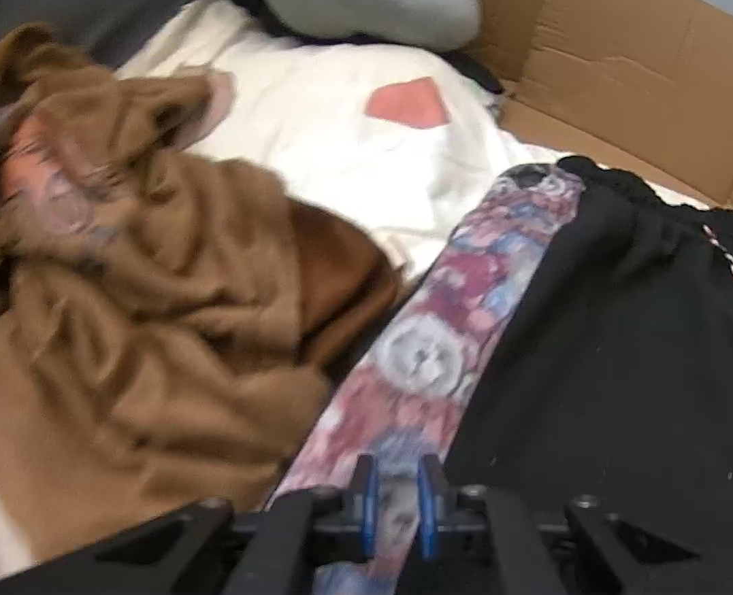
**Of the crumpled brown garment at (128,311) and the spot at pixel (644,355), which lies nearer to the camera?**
crumpled brown garment at (128,311)

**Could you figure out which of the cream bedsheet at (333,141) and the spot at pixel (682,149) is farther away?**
spot at pixel (682,149)

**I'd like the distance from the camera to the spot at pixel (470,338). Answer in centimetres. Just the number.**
21.2

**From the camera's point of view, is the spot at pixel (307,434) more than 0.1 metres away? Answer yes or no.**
yes

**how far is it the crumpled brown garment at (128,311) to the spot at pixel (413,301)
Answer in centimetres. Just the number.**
12.3

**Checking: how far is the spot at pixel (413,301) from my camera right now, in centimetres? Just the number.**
22.6

